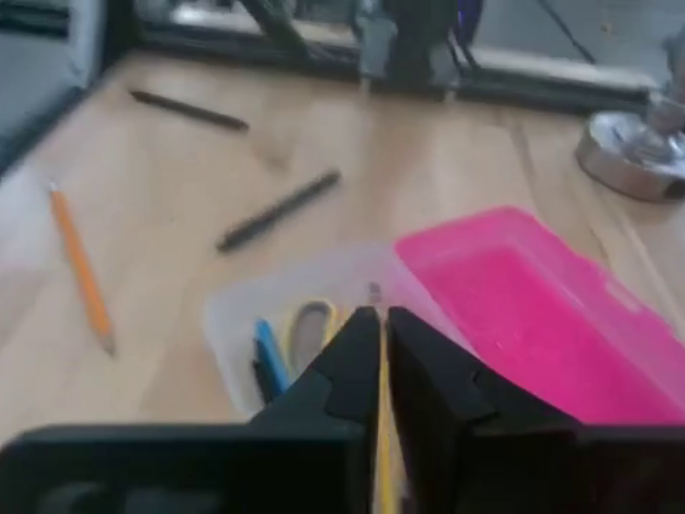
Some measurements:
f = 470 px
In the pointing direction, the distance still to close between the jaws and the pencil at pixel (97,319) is 166 millimetres.
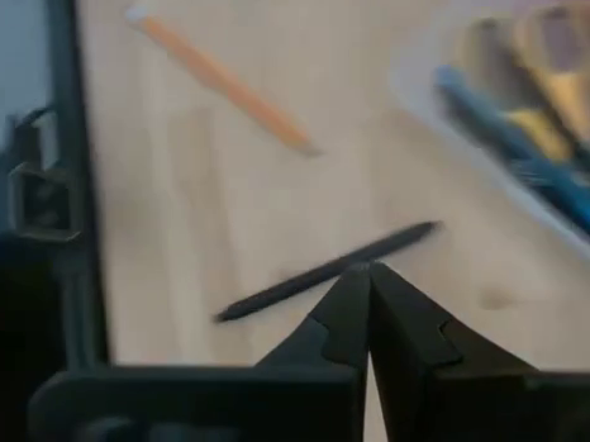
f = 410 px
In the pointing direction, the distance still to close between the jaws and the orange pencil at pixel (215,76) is 207 millimetres.
